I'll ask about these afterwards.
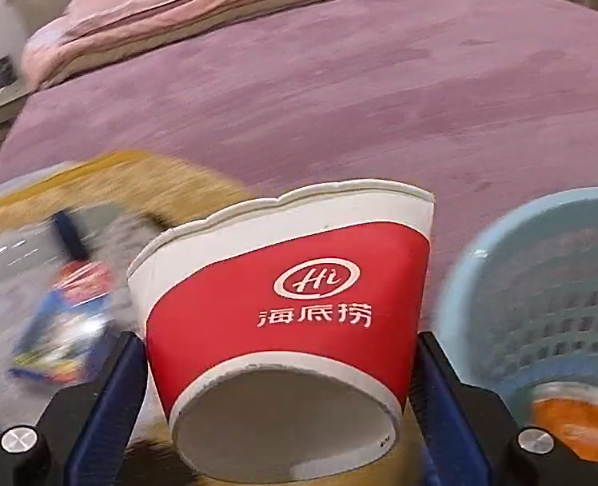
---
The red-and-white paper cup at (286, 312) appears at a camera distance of 10.6 cm.
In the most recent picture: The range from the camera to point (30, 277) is 32.9 cm.
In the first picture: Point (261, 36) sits 133.7 cm from the camera.
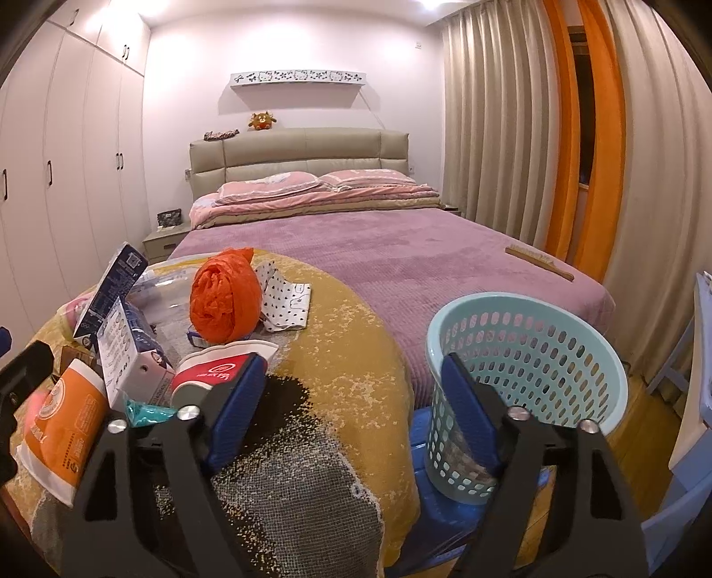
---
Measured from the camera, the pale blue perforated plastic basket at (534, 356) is 36.4 cm away.
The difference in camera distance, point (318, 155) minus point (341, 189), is 40.0 cm.
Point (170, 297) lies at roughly 26.7 cm from the camera.
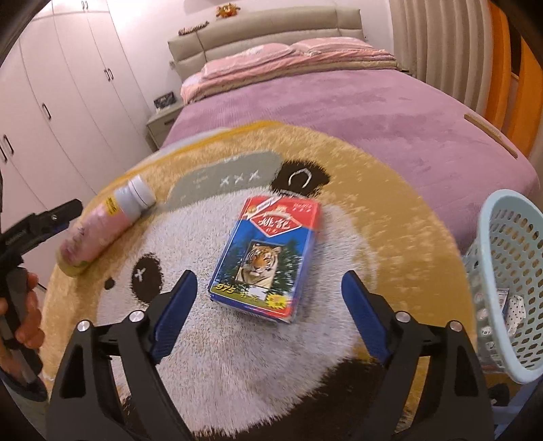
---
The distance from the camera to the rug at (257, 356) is 11.4 cm.
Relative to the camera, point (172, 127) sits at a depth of 99.2 cm.
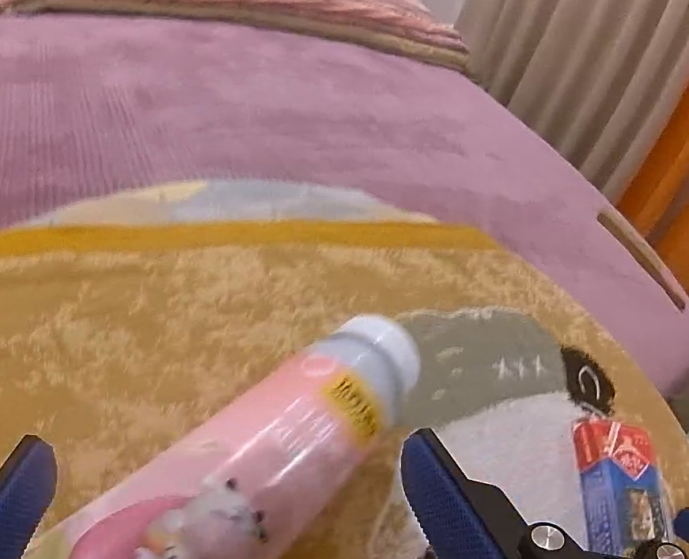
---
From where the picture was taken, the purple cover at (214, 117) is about 77.3 cm away.
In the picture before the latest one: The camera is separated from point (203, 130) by 81.5 cm.
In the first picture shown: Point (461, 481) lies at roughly 8.0 cm from the camera.
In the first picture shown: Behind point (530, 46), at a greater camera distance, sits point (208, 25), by 51.3 cm.
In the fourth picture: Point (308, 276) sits 25.4 cm from the camera.
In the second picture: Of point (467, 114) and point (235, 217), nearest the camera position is point (235, 217).
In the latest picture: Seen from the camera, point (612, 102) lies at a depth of 181.2 cm.
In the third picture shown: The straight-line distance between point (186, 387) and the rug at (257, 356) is 6.2 cm.
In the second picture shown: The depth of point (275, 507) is 11.5 cm.
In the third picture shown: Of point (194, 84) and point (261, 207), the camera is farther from point (194, 84).
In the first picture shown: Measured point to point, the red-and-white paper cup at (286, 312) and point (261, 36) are 137.9 cm apart.
